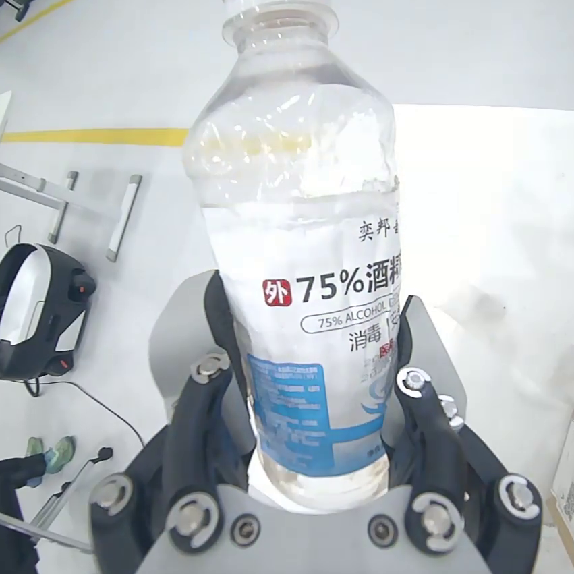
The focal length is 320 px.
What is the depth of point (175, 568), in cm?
5.4
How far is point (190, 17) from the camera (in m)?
1.688
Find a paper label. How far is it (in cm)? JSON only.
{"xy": [309, 274], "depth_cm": 8.9}
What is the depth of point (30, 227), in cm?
213.9
